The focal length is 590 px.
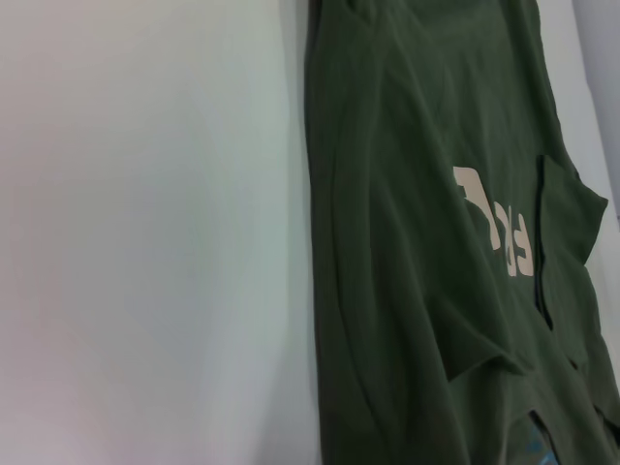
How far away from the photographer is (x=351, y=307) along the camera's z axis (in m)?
0.208

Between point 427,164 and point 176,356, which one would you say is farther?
point 427,164

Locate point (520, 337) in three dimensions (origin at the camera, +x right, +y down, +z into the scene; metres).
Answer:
(0.119, 0.055, 0.325)

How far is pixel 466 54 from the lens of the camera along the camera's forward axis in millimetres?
379

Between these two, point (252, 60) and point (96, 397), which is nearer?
point (96, 397)

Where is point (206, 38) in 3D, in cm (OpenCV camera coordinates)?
(-2.9, -6.0, 18.1)

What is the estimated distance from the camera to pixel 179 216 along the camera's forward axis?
0.513ft

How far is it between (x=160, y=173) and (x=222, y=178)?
0.024 metres

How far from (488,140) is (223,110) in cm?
23.6

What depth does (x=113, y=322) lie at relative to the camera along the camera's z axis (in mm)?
134

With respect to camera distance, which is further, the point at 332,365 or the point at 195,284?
the point at 332,365

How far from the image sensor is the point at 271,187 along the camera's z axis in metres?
0.192

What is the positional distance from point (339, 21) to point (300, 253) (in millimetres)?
99

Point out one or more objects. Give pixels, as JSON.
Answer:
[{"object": "shirt", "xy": [416, 242]}]

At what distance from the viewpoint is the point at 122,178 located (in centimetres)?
14.4

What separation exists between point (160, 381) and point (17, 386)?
34 millimetres

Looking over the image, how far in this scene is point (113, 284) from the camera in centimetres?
13.6

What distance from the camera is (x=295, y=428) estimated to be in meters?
0.178
